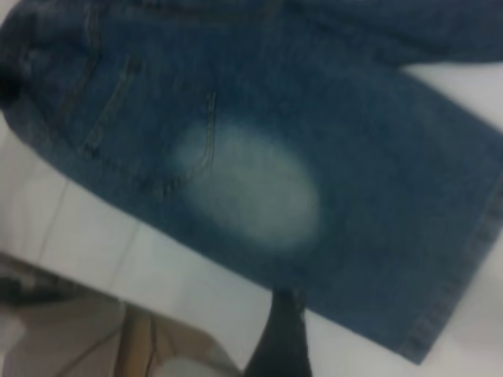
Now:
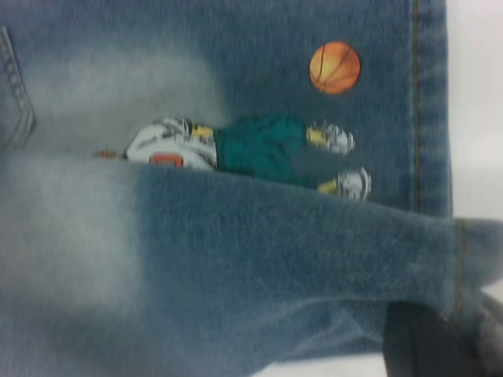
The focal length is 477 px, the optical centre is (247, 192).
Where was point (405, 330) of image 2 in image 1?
on the gripper
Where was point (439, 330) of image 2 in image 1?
on the gripper
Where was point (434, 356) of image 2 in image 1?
on the gripper
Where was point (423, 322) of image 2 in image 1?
on the gripper
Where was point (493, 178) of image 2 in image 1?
out of view
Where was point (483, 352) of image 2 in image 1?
on the gripper
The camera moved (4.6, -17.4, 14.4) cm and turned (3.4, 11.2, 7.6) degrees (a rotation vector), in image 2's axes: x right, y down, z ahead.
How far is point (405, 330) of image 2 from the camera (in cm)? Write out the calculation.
Match in image 1: it moves with the camera, so can't triangulate
Estimated depth ~ 10.4 cm
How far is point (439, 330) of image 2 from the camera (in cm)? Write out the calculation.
Match in image 1: it moves with the camera, so can't triangulate
Estimated depth ~ 10.2 cm
